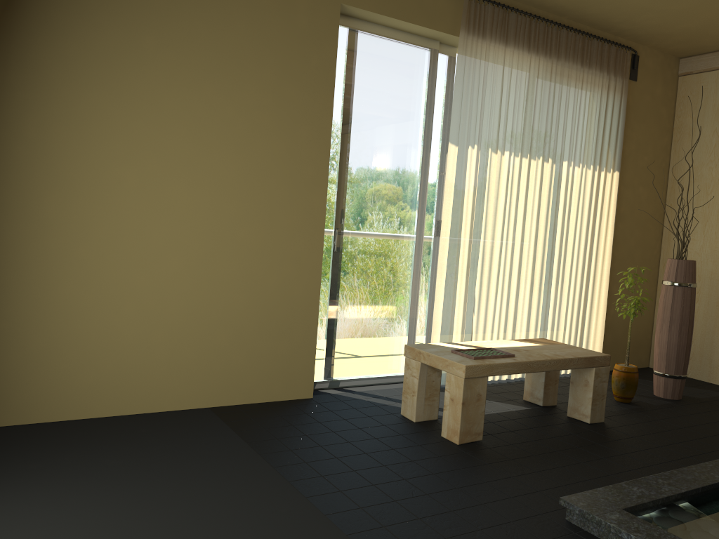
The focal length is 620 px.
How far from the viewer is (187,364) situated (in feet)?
10.8

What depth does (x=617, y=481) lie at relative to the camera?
2.76 m

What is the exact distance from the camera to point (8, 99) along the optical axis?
9.10ft

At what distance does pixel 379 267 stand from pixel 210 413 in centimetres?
144

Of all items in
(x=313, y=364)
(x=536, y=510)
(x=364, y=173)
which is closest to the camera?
(x=536, y=510)

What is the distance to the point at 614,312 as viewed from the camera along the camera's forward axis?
202 inches

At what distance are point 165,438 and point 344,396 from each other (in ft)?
4.03

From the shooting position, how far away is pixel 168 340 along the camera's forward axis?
3240 mm

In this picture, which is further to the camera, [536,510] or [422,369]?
[422,369]

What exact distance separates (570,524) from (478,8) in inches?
125

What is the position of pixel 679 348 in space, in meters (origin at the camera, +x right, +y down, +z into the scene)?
(2.20, 0.61, 4.28)

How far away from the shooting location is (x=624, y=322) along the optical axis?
205 inches

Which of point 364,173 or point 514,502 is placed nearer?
point 514,502

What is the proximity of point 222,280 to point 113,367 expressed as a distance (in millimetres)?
695

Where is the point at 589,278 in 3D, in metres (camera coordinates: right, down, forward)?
(1.79, 0.14, 4.85)

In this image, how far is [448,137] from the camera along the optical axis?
14.1 feet

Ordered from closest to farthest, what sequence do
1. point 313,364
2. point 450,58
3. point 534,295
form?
point 313,364 < point 450,58 < point 534,295

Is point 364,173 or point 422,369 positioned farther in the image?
point 364,173

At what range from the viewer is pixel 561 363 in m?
3.42

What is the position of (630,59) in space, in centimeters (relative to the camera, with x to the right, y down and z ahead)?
(215, -160, 495)

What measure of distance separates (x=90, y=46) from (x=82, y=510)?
2.05 metres

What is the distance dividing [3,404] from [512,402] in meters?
2.83

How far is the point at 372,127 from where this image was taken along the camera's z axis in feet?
13.0
